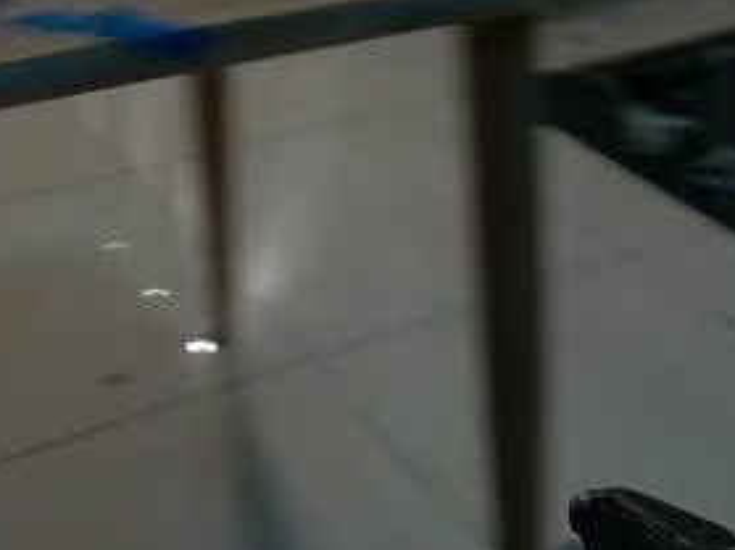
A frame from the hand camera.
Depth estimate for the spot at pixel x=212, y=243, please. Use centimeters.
122.6 centimeters, roughly.
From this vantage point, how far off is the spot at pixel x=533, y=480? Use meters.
Maybe 0.806 meters.
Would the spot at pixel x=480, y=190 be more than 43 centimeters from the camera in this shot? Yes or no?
Yes
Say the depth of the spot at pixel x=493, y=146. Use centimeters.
The depth is 69.0 centimeters.
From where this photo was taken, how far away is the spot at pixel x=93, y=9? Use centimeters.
About 41.5 centimeters from the camera.
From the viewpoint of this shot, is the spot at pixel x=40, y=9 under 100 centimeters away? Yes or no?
Yes
